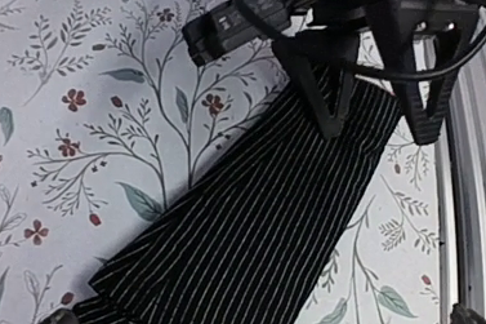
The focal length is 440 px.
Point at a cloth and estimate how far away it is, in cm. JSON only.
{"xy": [196, 306], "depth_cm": 21.2}
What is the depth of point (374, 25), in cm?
21.0
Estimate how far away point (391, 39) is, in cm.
20.4
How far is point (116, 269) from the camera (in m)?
0.210
